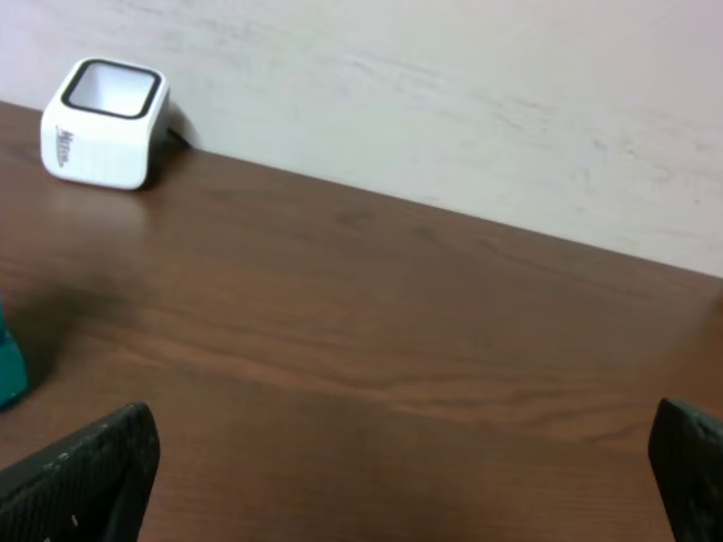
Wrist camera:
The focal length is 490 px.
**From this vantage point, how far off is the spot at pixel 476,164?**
Roughly 581 mm.

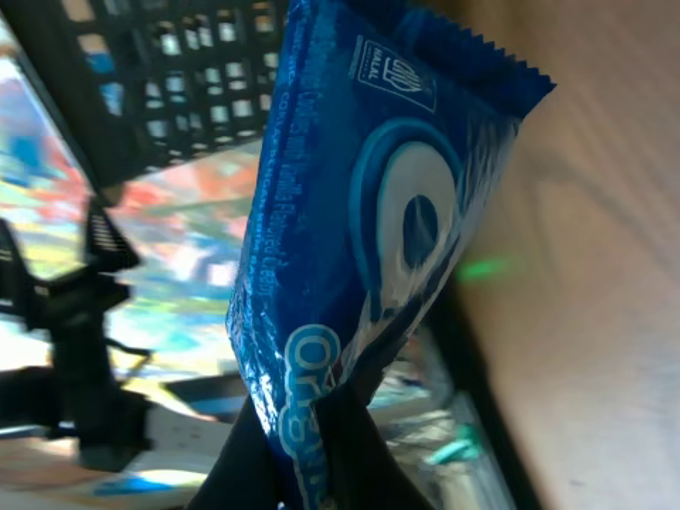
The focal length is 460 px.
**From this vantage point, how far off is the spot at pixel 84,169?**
Roughly 340 mm.

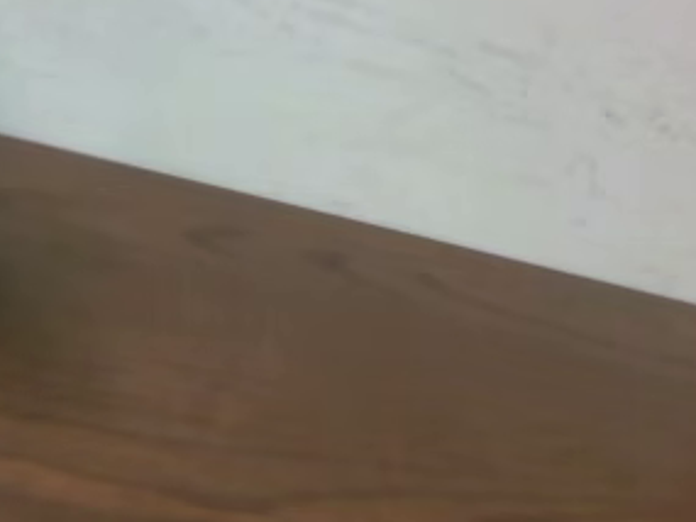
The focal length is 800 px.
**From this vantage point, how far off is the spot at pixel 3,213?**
Roughly 478 mm.

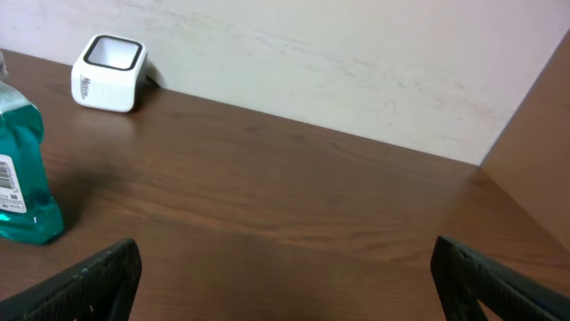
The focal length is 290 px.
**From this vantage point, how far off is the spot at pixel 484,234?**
Roughly 444 mm.

